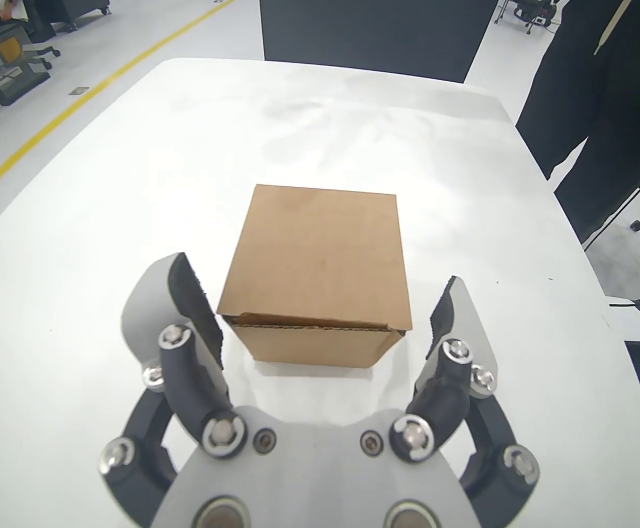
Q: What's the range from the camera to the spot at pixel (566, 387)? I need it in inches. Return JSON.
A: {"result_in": 6.6}
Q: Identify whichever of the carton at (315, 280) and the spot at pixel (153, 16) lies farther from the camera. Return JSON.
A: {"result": "spot at pixel (153, 16)"}
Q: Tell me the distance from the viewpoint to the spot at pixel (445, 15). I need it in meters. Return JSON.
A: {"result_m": 0.727}
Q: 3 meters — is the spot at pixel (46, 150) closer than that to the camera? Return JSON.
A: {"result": true}
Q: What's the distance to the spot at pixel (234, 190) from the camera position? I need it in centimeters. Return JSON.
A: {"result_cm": 26.3}
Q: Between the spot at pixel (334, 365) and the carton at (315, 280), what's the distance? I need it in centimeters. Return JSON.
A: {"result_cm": 8.3}
